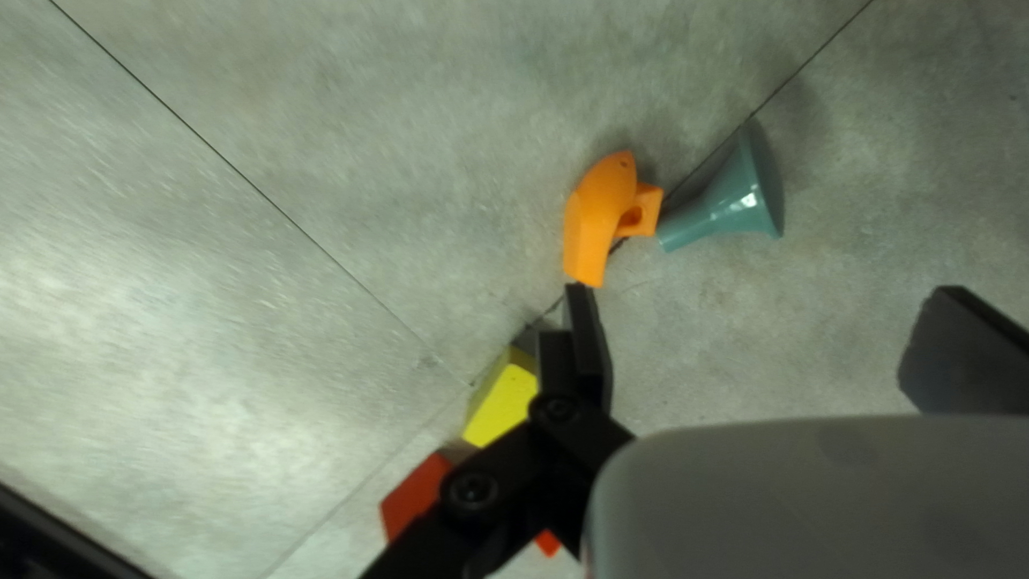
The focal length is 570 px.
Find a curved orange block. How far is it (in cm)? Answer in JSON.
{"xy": [612, 208], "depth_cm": 24.0}
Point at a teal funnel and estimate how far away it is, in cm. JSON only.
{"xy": [737, 206], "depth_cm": 24.5}
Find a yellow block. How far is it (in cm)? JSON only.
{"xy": [498, 405], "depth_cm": 24.5}
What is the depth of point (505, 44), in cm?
24.6
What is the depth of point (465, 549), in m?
0.089
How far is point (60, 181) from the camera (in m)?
0.226
